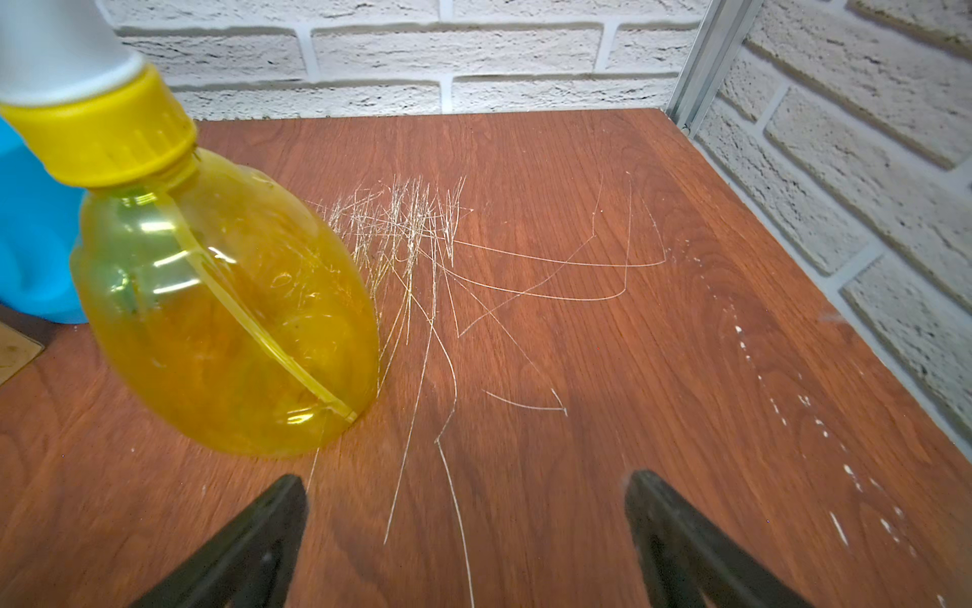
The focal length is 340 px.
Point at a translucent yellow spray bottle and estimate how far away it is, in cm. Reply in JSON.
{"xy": [228, 305], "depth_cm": 10.5}
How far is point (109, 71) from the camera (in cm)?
7.4
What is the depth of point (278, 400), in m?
0.135
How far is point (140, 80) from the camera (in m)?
0.079
